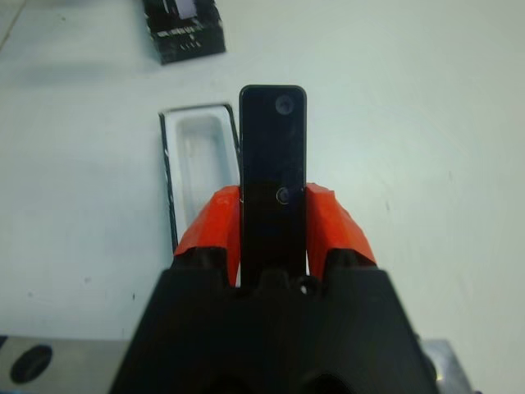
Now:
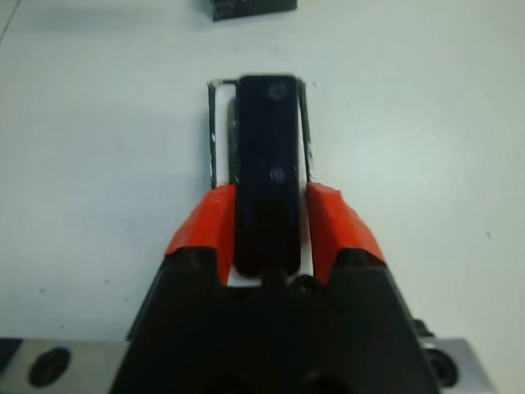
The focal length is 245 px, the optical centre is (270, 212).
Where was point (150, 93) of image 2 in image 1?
[111, 125]
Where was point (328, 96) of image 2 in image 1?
hidden
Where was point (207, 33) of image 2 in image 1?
[156, 75]
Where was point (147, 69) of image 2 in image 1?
[107, 105]
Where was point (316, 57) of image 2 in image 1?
hidden
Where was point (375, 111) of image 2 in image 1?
hidden
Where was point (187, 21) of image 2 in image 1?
[140, 66]
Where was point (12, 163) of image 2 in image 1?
out of view
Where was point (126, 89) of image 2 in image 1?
[90, 123]
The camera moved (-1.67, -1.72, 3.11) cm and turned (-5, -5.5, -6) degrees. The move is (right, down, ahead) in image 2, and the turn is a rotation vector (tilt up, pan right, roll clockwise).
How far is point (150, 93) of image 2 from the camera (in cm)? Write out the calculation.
In image 1: (111, 125)
Lens distortion: small
Without the rotation = (111, 125) rotated by (5, 5.5, 6) degrees = (148, 91)
Disparity in x = 148 - 150 = -2 px, too small to triangulate
Estimated depth ≈ 14.3 cm
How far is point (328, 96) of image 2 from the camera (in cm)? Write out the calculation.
In image 1: hidden, so can't triangulate
Estimated depth ≈ 13.9 cm
